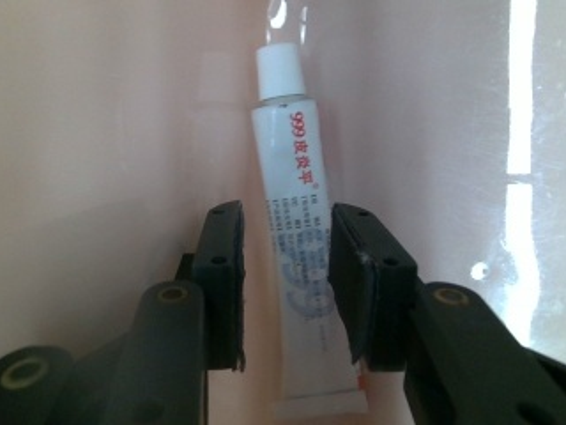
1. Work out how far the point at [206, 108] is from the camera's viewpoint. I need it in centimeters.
12.8 cm.
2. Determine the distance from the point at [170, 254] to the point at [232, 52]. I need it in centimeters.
It comes to 7.1 cm.
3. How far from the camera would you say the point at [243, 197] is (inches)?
Around 5.0 in.
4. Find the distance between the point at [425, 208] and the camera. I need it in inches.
It's 5.1 in away.
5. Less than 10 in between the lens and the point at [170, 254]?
Yes.
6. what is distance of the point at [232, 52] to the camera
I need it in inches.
Roughly 5.0 in from the viewpoint.
